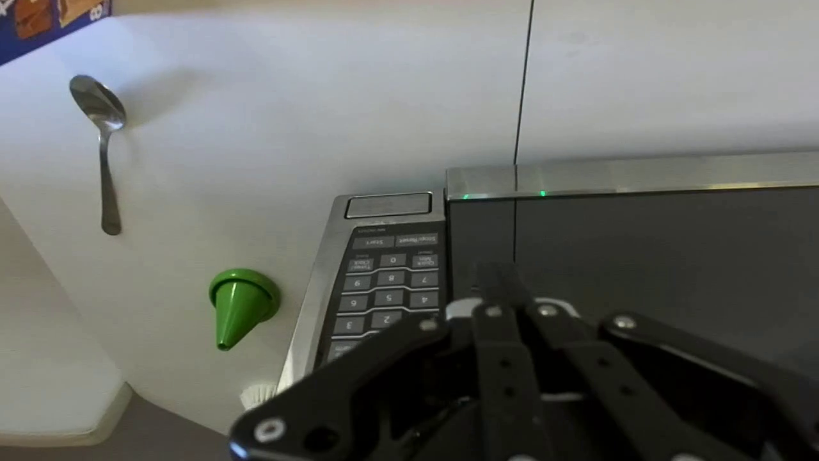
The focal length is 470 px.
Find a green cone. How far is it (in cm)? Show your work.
Location: (243, 290)
Edges: (216, 311), (279, 302)
Apparent span = √((279 - 216)² + (311 - 302)²) = 64 px
True span ≈ 5.9 cm
Depth = focal length × true span / apparent span = 470 × 5.9 / 64 = 43.3 cm
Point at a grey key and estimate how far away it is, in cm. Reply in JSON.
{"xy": [388, 296], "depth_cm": 28.0}
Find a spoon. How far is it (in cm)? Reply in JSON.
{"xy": [98, 101], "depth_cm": 34.0}
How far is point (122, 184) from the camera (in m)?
0.404
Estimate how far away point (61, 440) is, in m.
0.541
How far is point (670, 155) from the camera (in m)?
0.369
